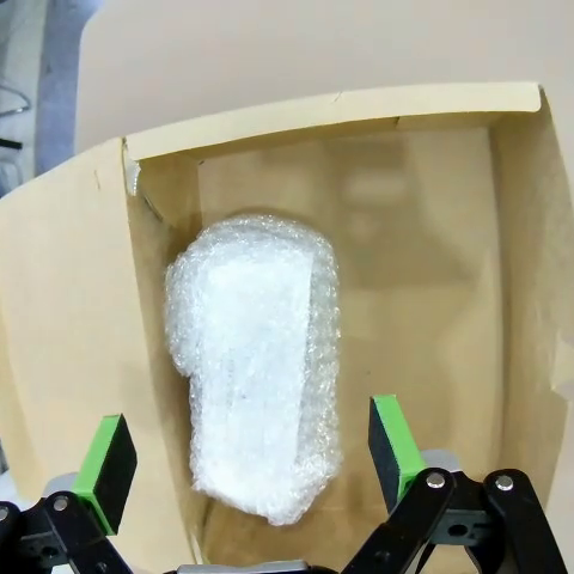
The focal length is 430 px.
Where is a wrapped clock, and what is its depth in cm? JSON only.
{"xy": [257, 347], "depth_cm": 18.0}
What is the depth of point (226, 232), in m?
0.185
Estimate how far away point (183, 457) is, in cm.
20.4
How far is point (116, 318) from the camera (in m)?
0.194
